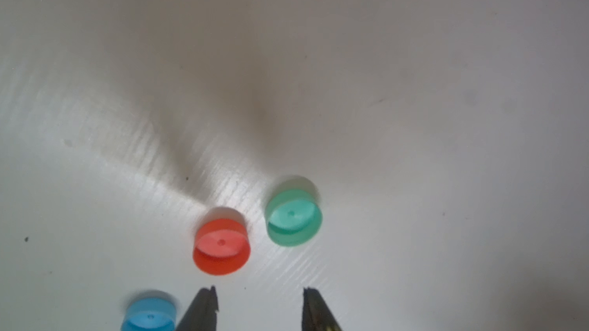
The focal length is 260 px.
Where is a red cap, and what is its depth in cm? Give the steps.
Pixel: (222, 245)
Endpoints: (193, 252), (248, 241)
Span in pixels = √((248 − 193)² + (252 − 241)²) = 56 px
Actual span ≈ 2.6 cm
Depth = focal length × actual span ÷ span in pixels = 260 × 2.6 ÷ 56 = 12.1 cm
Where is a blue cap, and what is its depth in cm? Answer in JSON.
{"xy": [152, 313], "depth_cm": 13.4}
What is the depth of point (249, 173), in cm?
11.5
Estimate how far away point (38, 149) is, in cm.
9.5
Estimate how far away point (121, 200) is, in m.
0.109
